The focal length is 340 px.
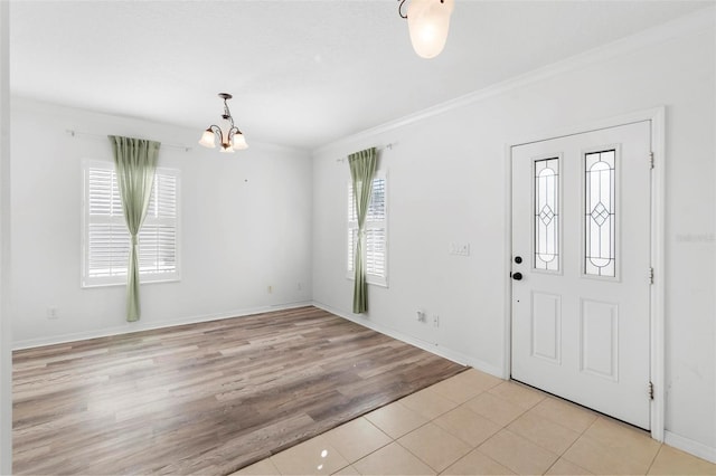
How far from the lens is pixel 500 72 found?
2.99m

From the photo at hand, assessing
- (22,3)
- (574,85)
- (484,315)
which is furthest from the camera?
(484,315)

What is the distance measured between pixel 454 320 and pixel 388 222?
60.7 inches

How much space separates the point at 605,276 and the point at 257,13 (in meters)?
3.17

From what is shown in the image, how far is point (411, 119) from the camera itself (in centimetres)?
413

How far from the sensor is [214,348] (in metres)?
3.98

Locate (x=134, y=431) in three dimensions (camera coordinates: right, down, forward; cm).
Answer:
(-157, 137, 237)

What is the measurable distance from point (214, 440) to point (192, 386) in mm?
927

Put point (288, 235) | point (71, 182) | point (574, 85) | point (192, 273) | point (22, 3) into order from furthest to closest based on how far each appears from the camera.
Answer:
point (288, 235)
point (192, 273)
point (71, 182)
point (574, 85)
point (22, 3)

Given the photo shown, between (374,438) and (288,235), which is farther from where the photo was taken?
(288,235)

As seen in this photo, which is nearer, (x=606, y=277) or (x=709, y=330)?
(x=709, y=330)

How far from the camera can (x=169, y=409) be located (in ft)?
8.73

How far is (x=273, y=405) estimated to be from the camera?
9.05 ft

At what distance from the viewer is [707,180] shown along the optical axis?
7.05 ft

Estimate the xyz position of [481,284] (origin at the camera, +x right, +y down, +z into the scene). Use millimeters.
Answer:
(1261, 474, 3426)

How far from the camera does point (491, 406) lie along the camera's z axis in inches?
108

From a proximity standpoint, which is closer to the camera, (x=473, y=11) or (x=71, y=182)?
(x=473, y=11)

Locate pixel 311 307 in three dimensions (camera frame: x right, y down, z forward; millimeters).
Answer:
(-820, 1235, 5934)

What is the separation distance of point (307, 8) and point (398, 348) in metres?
3.48

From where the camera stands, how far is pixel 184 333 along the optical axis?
4.48 meters

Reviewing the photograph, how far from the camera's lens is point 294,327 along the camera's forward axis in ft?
15.7

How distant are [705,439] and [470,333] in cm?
175

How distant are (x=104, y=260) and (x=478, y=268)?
4582mm
